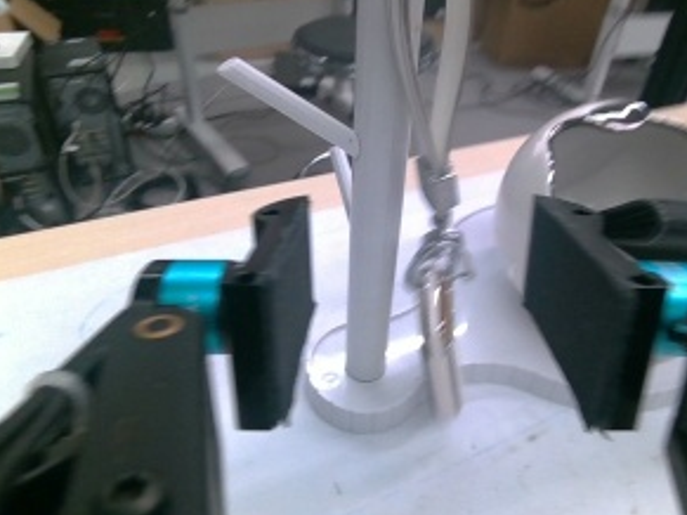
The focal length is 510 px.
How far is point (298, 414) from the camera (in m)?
0.246
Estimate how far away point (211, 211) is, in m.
0.383
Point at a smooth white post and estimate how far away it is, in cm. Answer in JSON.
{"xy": [381, 109], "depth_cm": 17.0}
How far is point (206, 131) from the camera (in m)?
1.673
